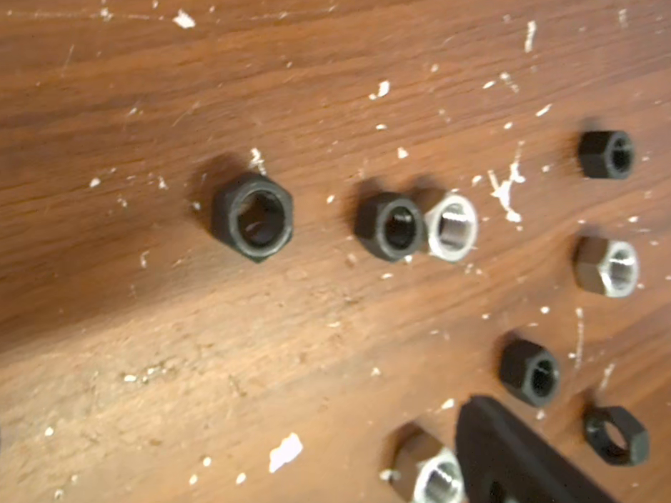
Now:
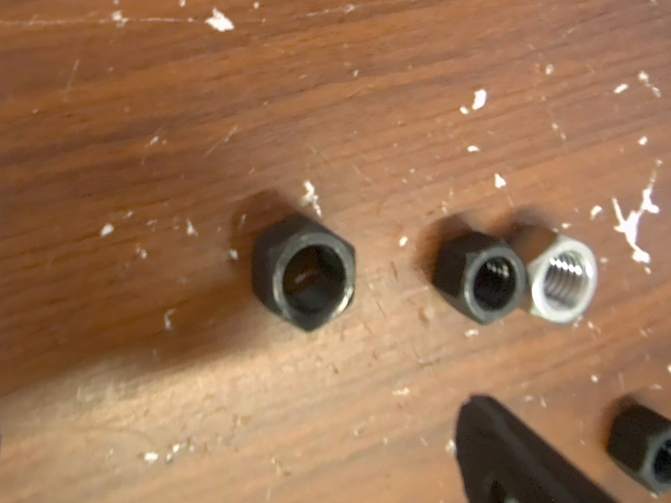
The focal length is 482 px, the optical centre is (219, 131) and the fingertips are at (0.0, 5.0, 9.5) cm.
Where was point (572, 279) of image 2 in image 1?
[458, 226]
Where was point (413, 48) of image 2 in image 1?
[332, 47]
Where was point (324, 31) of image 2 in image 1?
[264, 31]
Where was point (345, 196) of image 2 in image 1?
[284, 161]
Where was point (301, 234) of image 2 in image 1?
[250, 182]
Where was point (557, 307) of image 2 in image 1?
[449, 249]
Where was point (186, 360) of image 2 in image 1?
[158, 294]
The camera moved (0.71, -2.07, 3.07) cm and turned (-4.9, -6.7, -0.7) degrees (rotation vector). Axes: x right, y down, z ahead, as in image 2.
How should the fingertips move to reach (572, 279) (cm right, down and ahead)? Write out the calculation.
Match in image 1: (458, 226)
Lens distortion: small
Corrected for the turn = (458, 226) rotated by (4.9, 6.7, 0.7) degrees = (528, 192)
Shift in y = 192 - 279 = -87 px
Pixels from centre = 192 - 131 = 61 px
Depth = (focal length · move down - pixels from centre · move ahead) / shift = (482 · (-2.07) - 61 · 3.07) / (-87) = (-997.74 - 187.27) / (-87) = -1185.01 / (-87) = 13.6 cm
Right of the camera ≈ 10.0 cm
Down from the camera ≈ 3.8 cm
Offset = (right, down, depth) - fingertips = (10.0, 3.8, 13.6) - (0.0, 5.0, 9.5) = (10.0, -1.2, 4.1) cm
Would closing now pinch that exact spot? no
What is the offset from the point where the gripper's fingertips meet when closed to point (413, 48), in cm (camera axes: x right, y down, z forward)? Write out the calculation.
Match in image 1: (332, 47)
Lens distortion: small
Corrected for the turn = (332, 47) rotated by (4.9, 6.7, 0.7) degrees = (398, 2)
Shift in y = 2 - 48 = -46 px
Pixels from centre = 2 - 131 = -129 px
Depth = (focal length · move down - pixels from centre · move ahead) / shift = (482 · (-2.07) - (-129) · 3.07) / (-46) = (-997.74 - (-396.03)) / (-46) = -601.71 / (-46) = 13.1 cm
Right of the camera ≈ 5.3 cm
Down from the camera ≈ -2.1 cm
Offset = (right, down, depth) - fingertips = (5.3, -2.1, 13.1) - (0.0, 5.0, 9.5) = (5.3, -7.1, 3.6) cm
Would closing now pinch that exact spot? no
